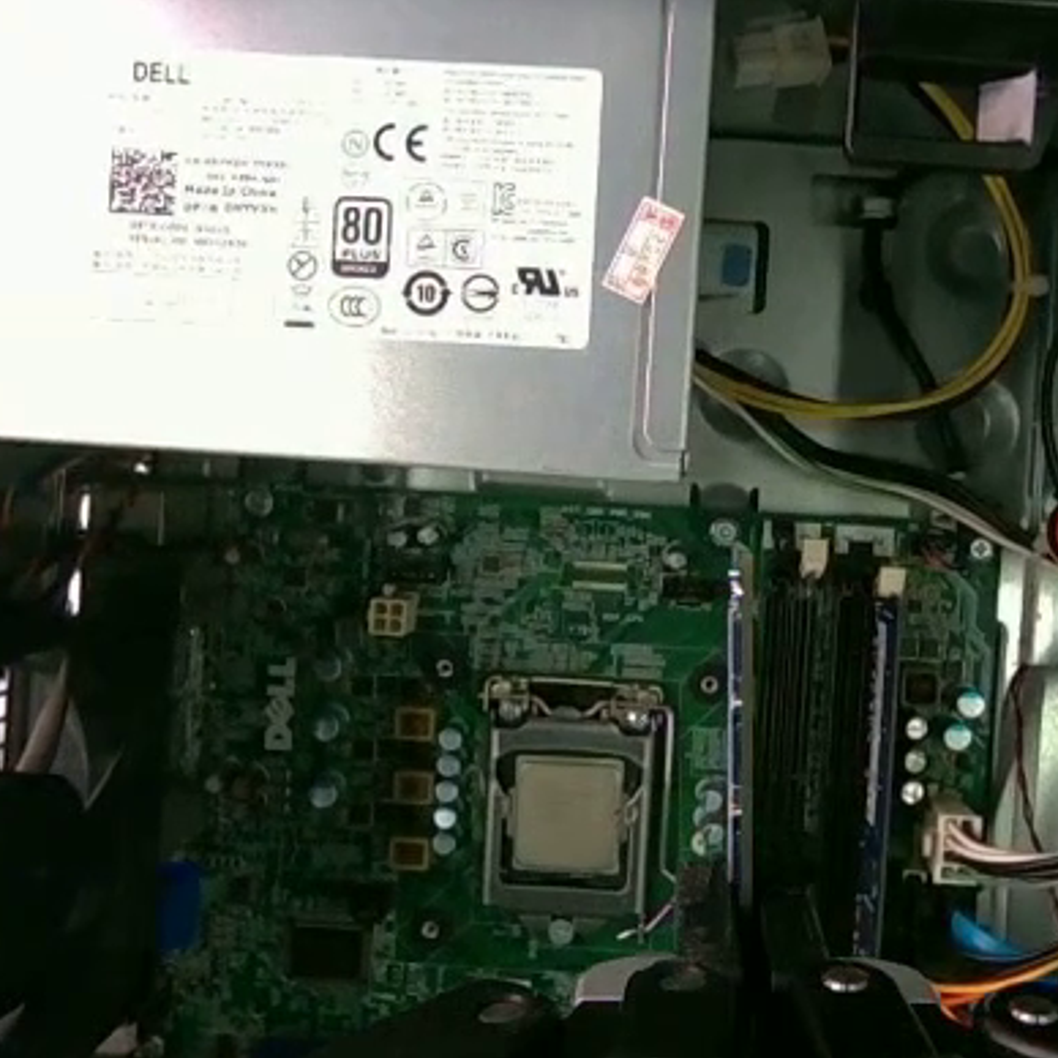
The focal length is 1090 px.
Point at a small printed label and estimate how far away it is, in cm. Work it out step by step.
Pixel: (653, 235)
Endpoints: (622, 295), (664, 207)
Apparent size = sqrt((664 - 622)^2 + (295 - 207)^2) = 98 px
True size: about 1.5 cm
Distance from the camera = focal length * true size / apparent size = 1090 * 1.5 / 98 = 16.7 cm
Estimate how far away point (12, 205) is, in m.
0.163
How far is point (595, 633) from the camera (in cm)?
30.5
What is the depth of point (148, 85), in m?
0.162
